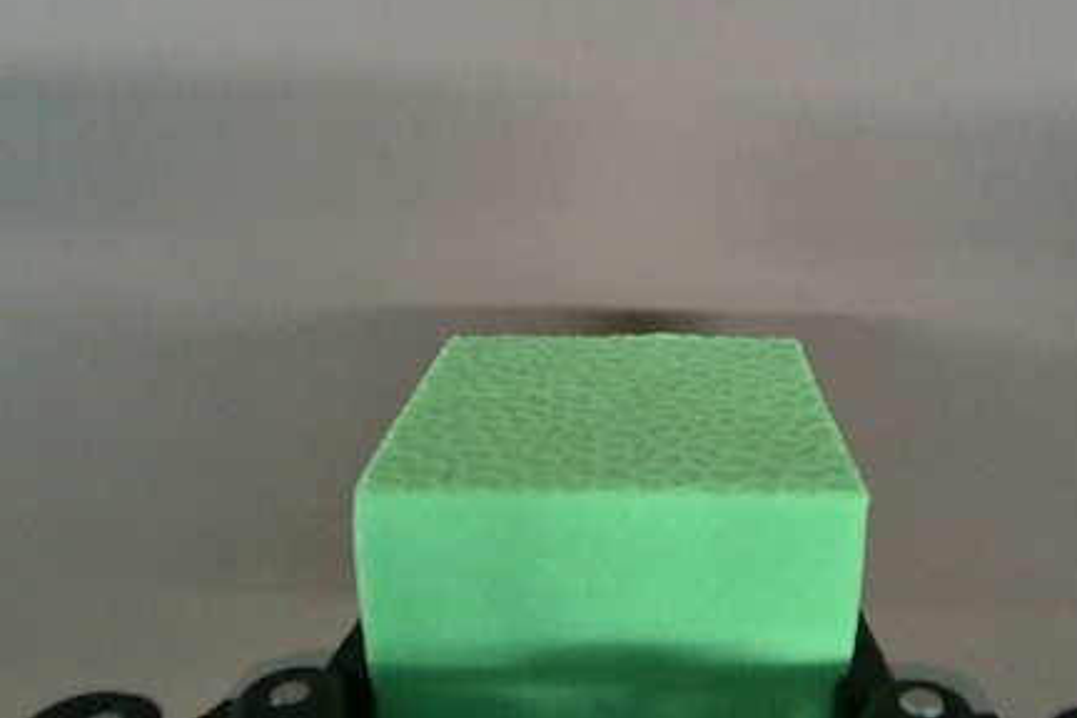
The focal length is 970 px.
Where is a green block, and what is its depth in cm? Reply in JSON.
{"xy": [612, 527], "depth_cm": 11.0}
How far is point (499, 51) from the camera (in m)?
0.185
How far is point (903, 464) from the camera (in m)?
0.210
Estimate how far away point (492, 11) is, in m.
0.183
